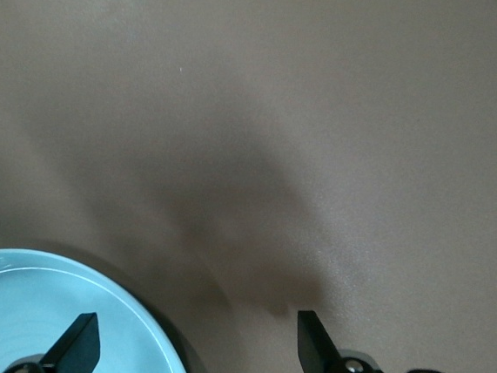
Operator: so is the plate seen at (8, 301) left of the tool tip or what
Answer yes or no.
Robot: Yes.
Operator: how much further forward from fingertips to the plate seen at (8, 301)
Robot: 0.013 m.
